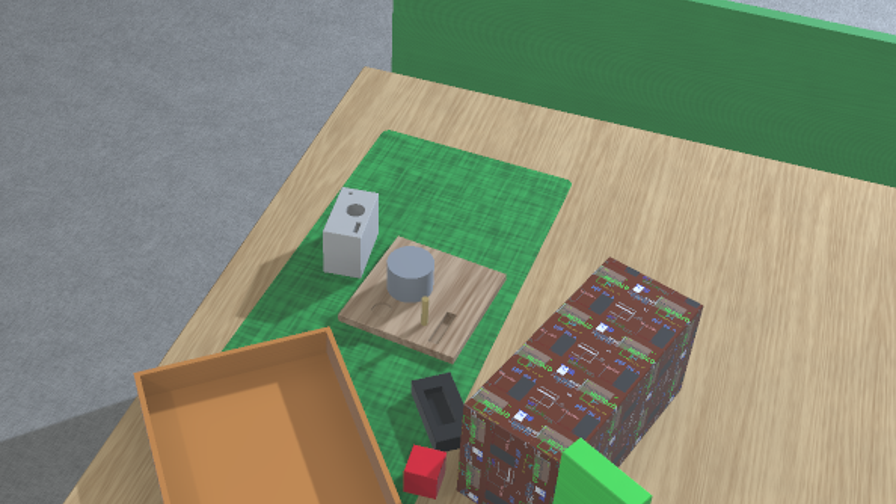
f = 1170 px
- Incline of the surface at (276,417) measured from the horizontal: 0 degrees
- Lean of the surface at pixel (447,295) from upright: 90 degrees
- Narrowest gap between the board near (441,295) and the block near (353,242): 0.9 centimeters
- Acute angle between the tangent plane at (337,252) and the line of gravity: 0 degrees
